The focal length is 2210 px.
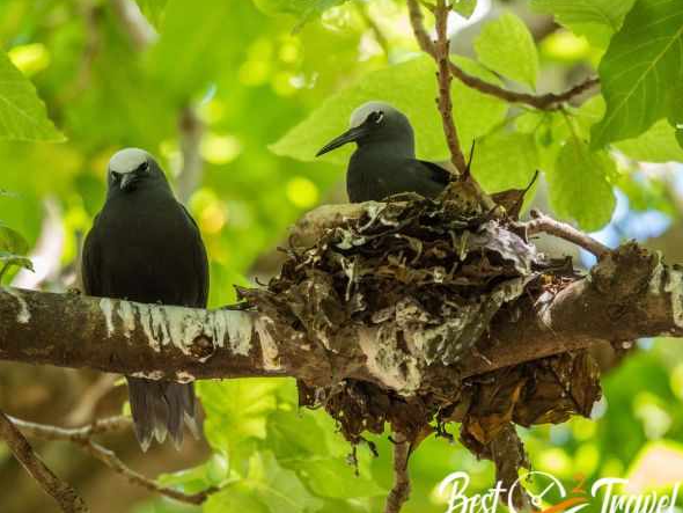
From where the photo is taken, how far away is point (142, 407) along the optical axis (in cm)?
914

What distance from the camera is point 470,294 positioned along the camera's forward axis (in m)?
7.03

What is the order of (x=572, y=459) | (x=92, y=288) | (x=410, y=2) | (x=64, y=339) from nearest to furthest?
(x=64, y=339)
(x=410, y=2)
(x=92, y=288)
(x=572, y=459)

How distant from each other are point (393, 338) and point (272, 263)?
909cm

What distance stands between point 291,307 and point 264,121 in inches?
450

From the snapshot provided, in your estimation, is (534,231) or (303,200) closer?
(534,231)

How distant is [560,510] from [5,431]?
4463mm

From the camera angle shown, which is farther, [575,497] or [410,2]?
[575,497]

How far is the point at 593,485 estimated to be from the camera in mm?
10967

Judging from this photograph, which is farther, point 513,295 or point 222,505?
point 222,505

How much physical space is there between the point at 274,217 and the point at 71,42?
418cm

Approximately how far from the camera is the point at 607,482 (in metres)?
10.4

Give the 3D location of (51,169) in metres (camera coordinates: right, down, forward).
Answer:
(-2.02, -0.61, 15.38)

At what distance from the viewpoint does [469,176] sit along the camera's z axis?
7631 millimetres

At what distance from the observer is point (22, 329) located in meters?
6.21

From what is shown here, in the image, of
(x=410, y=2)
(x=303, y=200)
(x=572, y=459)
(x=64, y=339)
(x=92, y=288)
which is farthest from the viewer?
(x=303, y=200)

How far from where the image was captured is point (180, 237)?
950 centimetres

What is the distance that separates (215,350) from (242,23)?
7009 millimetres

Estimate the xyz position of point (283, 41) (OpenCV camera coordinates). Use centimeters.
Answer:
(-43, -157, 1612)

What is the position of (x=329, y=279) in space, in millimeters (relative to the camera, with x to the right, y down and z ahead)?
(-39, 75, 7156)

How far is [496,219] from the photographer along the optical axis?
7.53m

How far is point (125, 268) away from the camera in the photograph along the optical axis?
368 inches

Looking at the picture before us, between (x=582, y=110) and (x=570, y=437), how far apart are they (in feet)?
23.5
